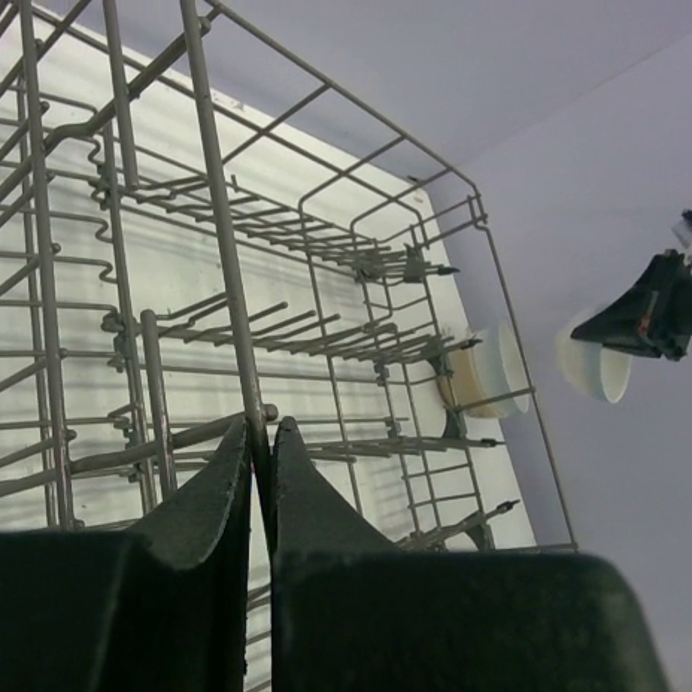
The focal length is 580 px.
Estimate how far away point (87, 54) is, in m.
0.45
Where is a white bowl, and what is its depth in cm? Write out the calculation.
Position in the image: (594, 369)
Edges: (571, 321), (617, 399)
Size in the image = √((617 − 571)² + (399 − 321)²) = 91 px
Physical size ≈ 10.3 cm
Distance from the camera = focal length × physical size / size in the image = 580 × 10.3 / 91 = 65.6 cm
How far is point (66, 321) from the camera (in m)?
0.37
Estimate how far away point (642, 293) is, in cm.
58.3
